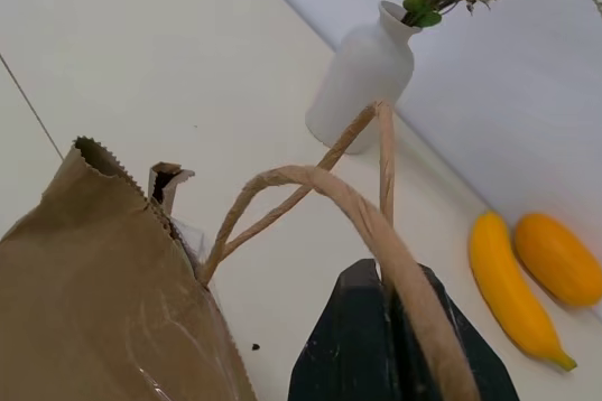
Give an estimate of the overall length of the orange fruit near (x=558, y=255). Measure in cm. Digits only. 11.7
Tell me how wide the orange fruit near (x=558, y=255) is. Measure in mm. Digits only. 62
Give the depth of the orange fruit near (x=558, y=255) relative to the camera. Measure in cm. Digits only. 46.0
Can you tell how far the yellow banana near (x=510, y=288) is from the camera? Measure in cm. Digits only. 40.6
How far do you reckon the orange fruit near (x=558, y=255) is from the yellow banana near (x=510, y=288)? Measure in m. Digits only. 0.094
